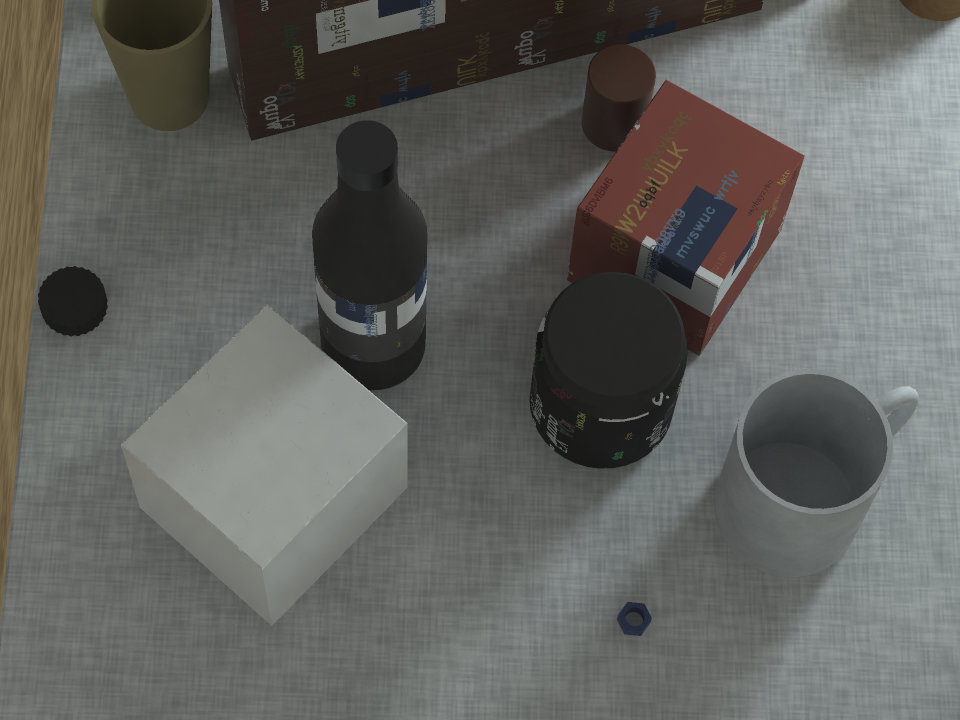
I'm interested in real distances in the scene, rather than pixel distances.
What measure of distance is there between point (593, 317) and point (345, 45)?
223mm

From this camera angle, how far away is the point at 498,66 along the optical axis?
1.422 meters

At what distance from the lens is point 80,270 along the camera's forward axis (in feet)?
4.464

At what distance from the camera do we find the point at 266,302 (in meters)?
1.370

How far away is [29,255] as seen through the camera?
2.168 m

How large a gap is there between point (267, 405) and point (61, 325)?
0.171 metres

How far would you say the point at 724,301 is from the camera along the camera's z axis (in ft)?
4.377

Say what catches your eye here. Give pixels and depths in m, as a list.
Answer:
- cap (72, 301): 1.353 m
- box (687, 207): 1.298 m

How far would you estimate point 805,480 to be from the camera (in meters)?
1.331

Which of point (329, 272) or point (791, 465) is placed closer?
point (329, 272)

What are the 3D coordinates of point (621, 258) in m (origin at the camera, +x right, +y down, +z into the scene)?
(0.078, -0.056, 1.317)

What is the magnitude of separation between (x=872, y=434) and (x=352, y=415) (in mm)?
276

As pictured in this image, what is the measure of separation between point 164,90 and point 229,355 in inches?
7.59

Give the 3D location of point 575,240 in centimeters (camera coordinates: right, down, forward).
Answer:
(5.3, -6.7, 133.1)

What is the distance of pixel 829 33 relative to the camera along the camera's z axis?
145.3 cm

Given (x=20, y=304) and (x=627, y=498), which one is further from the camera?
(x=20, y=304)

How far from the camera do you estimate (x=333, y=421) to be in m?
1.238

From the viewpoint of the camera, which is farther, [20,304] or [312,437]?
[20,304]
